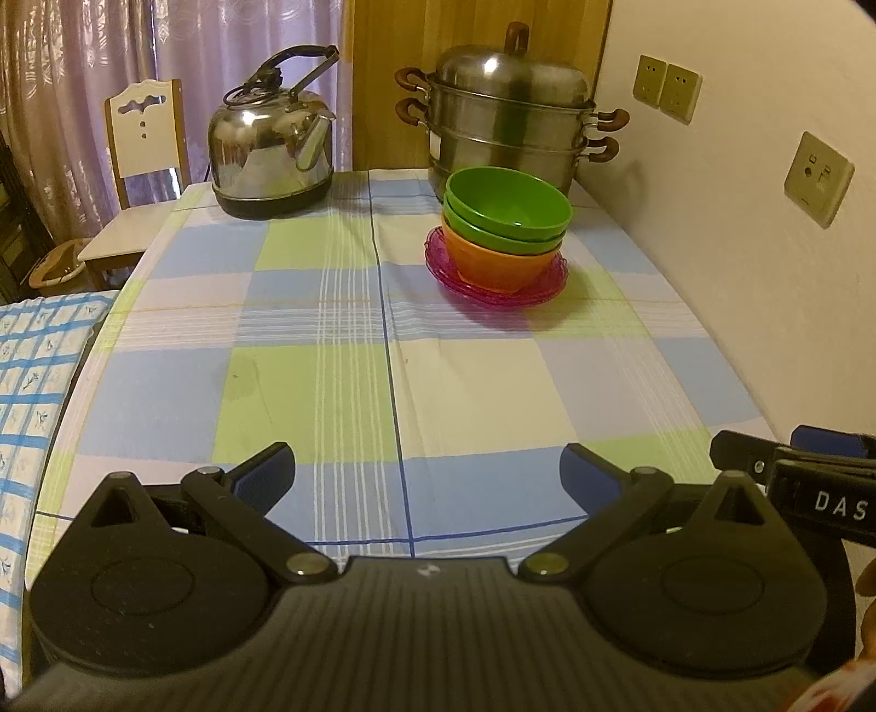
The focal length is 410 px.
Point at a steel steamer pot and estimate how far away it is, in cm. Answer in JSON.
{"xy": [494, 107], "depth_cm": 50.4}
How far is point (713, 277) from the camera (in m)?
0.49
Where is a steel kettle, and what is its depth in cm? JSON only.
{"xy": [269, 137], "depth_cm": 53.5}
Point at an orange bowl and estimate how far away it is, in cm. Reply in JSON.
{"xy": [491, 270], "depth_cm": 44.4}
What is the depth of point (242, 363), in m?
0.41
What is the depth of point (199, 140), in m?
1.35
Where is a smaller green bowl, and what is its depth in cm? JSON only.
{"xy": [466, 231], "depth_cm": 42.1}
